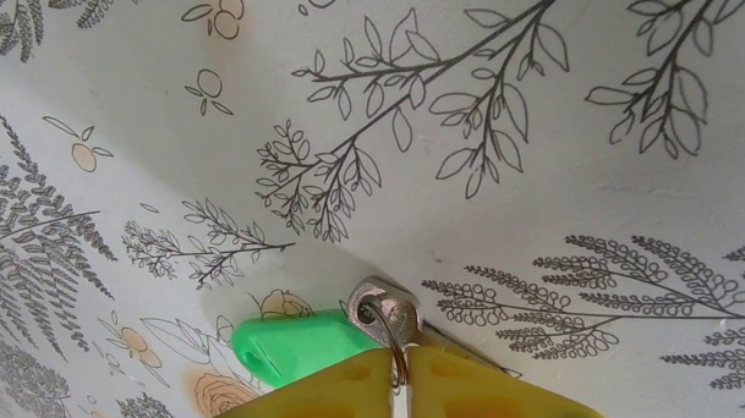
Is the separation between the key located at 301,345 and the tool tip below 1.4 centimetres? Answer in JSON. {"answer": false}
